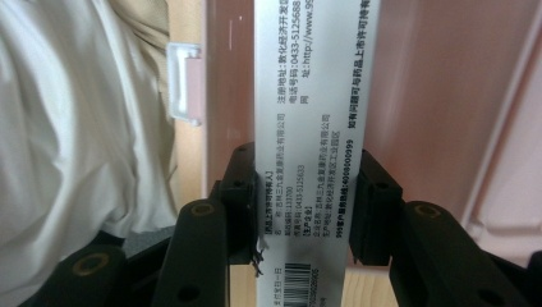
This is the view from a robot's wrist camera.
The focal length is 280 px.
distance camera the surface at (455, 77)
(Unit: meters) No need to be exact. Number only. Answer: 0.22
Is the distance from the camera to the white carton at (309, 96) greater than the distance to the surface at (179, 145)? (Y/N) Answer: N
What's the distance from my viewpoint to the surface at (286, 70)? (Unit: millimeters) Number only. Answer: 74
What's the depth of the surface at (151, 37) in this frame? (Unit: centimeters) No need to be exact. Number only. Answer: 28
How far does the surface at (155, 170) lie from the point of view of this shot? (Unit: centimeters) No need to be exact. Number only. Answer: 33
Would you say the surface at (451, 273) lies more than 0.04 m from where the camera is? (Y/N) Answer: Y
